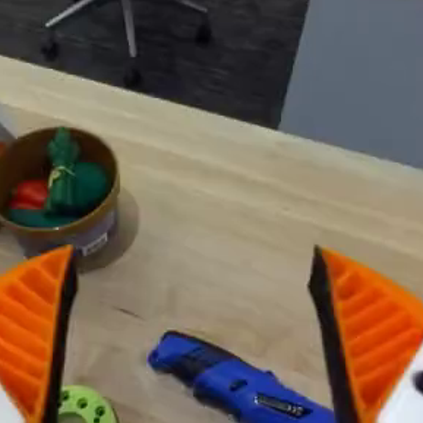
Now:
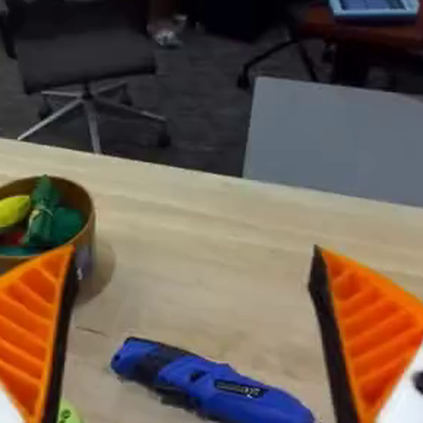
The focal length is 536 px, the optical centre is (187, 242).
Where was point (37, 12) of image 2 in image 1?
out of view
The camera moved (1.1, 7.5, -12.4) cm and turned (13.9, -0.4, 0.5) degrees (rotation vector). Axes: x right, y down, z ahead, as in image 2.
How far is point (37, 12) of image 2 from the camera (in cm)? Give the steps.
Match in image 1: out of view, so can't triangulate
Depth ≈ 227.1 cm
